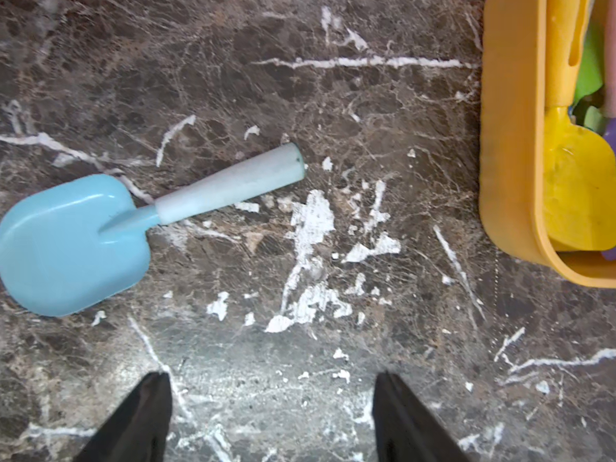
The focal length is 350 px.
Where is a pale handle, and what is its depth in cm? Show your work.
Pixel: (270, 171)
Endpoints: (158, 216), (302, 158)
Size in pixels = √((302 - 158)² + (216 - 158)²) = 155 px
Real size ≈ 10.1 cm
Depth = focal length × real size / size in pixels = 350 × 10.1 / 155 = 22.8 cm
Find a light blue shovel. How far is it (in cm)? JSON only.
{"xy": [71, 247], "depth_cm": 22.6}
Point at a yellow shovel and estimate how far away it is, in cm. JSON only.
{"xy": [580, 164], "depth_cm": 25.8}
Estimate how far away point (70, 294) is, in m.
0.224
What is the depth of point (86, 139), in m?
0.237
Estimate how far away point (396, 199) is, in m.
0.278
